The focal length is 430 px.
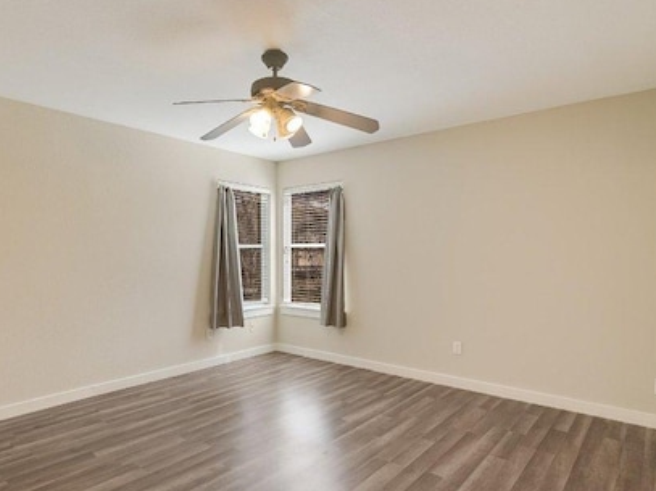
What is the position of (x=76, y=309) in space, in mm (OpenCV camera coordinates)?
(-2313, 593, 3643)

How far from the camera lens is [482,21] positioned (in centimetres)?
250

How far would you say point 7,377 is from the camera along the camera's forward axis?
3.16 meters

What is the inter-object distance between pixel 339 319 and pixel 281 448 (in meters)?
2.29

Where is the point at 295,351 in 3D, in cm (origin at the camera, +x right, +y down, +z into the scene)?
(-46, 140, 563)

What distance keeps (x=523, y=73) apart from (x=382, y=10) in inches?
55.2

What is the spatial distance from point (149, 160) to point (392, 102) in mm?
2449

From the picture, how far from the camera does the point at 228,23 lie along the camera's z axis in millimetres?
2316

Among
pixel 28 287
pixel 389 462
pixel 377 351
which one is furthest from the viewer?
pixel 377 351

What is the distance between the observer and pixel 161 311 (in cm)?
438

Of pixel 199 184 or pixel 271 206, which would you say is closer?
pixel 199 184

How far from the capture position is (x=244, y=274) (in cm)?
545

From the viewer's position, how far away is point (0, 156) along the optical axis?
10.4ft

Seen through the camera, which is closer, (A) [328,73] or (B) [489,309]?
(A) [328,73]

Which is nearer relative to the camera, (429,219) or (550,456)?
(550,456)

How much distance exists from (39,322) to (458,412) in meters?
3.62

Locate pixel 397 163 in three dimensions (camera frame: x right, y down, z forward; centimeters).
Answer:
(71, -89, 487)

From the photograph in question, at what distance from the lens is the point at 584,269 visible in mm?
3857

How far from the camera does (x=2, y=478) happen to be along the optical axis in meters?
2.28

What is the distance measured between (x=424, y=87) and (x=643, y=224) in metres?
1.96

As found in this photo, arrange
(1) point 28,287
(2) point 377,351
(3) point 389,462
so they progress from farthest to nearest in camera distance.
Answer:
1. (2) point 377,351
2. (1) point 28,287
3. (3) point 389,462

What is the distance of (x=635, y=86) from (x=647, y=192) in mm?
794

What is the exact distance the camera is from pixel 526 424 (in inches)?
139
